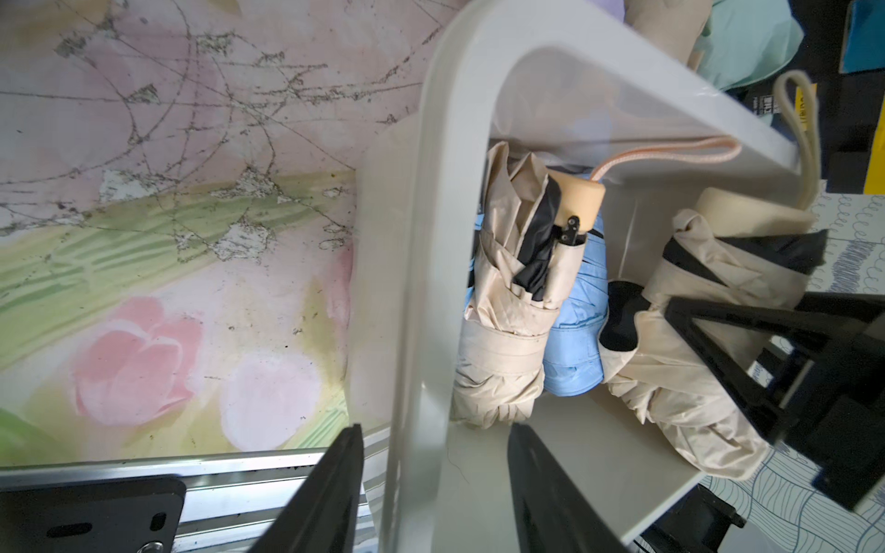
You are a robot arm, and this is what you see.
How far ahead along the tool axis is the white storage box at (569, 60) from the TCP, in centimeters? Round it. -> 3
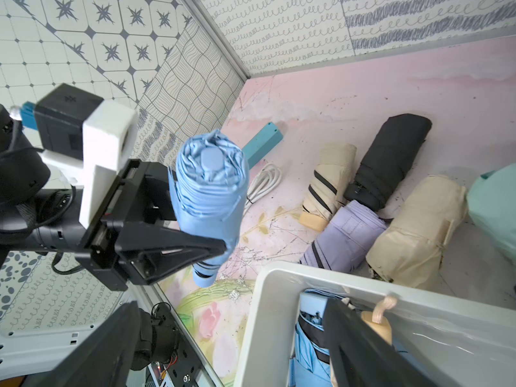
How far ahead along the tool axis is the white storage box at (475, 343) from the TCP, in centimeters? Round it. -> 8
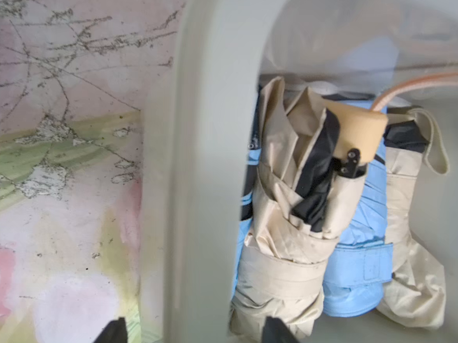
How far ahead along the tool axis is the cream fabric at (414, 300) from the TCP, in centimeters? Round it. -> 10
